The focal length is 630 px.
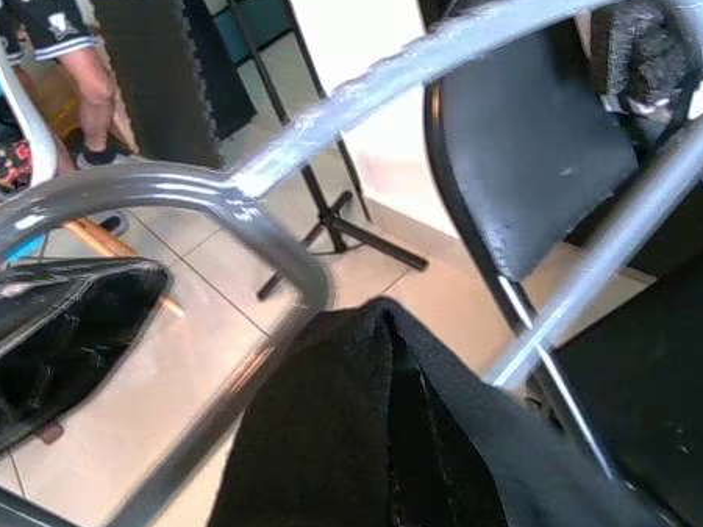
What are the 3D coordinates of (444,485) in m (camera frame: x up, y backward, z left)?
(-0.025, -0.072, -0.010)

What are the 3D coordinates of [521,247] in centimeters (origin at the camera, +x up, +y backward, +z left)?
(1.2, -49.8, -13.0)

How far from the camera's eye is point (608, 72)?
463 mm

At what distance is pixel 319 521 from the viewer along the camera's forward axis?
0.065 metres

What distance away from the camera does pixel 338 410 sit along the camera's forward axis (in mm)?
80

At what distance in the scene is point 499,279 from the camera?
500mm

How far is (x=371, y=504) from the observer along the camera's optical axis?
68 mm

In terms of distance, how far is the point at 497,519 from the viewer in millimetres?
72

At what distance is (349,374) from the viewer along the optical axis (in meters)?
0.088

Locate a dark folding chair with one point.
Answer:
(544, 144)

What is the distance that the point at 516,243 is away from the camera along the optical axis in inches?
19.54
